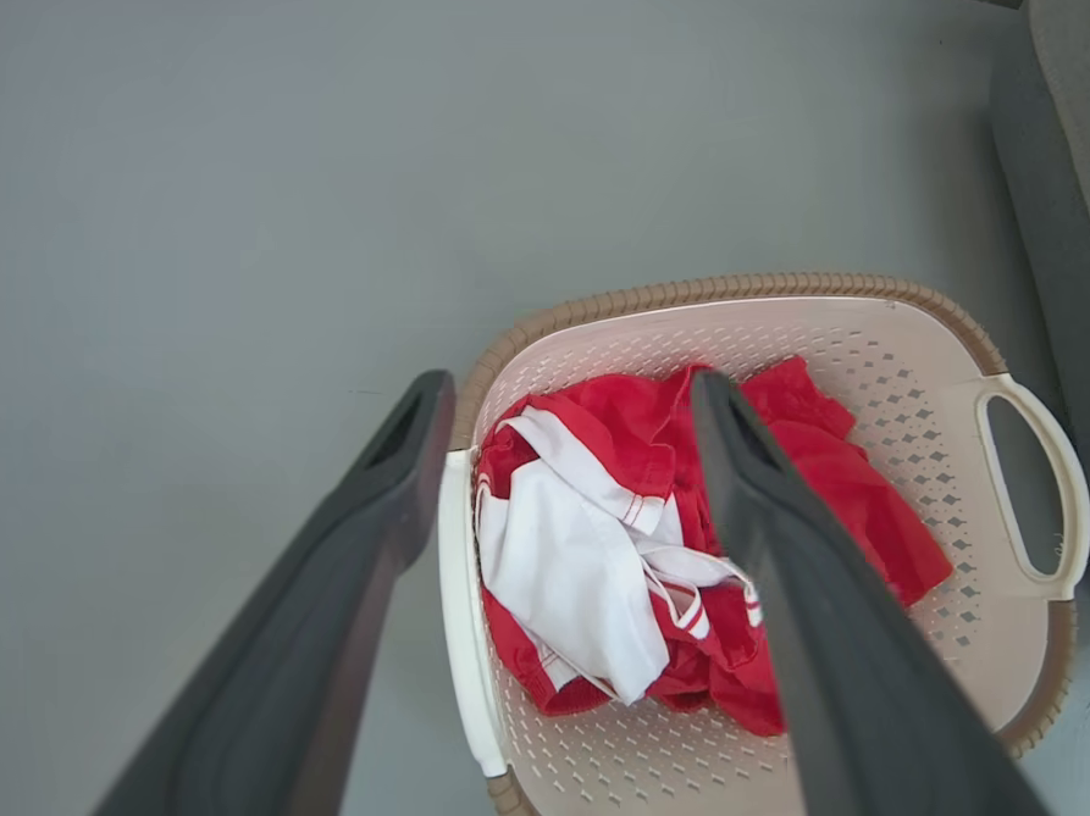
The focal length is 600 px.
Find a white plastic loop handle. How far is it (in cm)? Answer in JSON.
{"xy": [1049, 586], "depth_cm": 27.6}
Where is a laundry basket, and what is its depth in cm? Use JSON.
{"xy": [897, 350], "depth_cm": 31.8}
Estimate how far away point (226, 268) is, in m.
0.35
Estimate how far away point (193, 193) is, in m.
0.36
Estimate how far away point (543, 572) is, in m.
0.30
